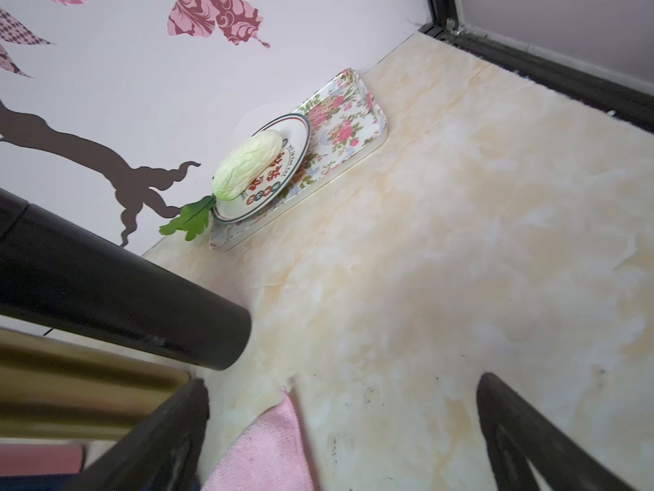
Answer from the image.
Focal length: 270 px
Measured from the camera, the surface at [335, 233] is 30.8 cm away.
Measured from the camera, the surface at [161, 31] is 40.8 cm away.
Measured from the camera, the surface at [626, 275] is 15.3 cm away.
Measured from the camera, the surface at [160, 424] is 7.3 cm away.
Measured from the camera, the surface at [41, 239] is 17.9 cm away.
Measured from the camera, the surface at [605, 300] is 15.3 cm away.
